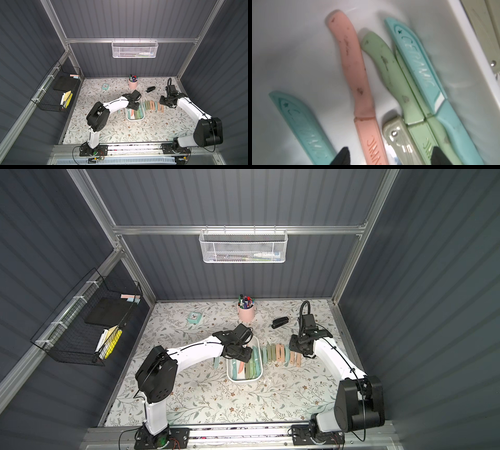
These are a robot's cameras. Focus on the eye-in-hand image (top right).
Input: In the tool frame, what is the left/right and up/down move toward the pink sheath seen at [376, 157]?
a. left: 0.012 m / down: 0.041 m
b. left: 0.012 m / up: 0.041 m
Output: a
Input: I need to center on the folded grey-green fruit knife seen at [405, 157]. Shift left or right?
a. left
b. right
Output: b
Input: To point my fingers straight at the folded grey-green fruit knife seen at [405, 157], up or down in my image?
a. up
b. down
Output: b
